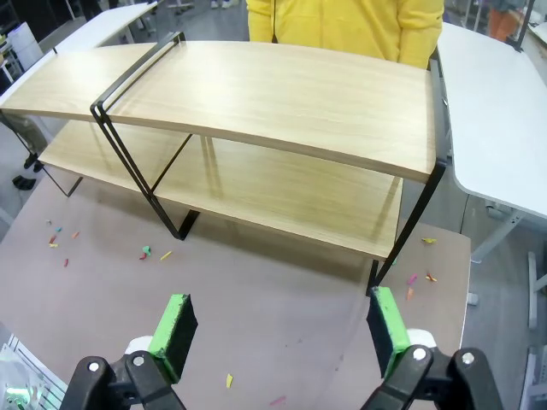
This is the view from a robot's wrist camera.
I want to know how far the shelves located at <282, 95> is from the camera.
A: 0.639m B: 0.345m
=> B
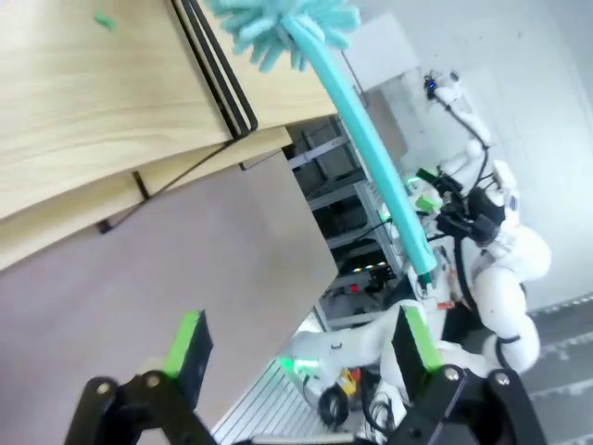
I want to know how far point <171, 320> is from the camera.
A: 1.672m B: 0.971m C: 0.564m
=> C
